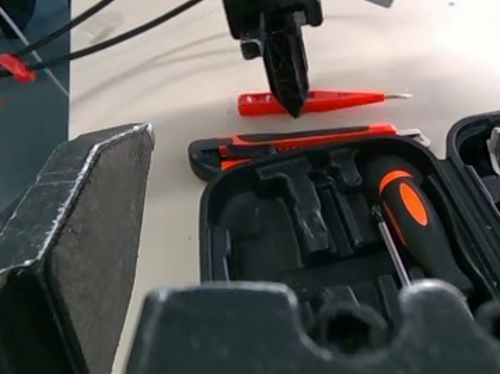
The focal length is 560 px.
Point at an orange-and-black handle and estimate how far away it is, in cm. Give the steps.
Pixel: (388, 177)
Edges: (397, 237), (438, 216)
Apparent span = sqrt((438 - 397)^2 + (237 - 216)^2) = 46 px
Actual span: about 2.3 cm
Depth = focal length * actual span / apparent span = 560 * 2.3 / 46 = 28.0 cm
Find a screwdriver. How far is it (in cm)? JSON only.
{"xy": [261, 104], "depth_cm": 36.4}
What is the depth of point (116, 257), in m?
0.077
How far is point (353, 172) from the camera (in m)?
0.308
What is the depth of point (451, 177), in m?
0.297
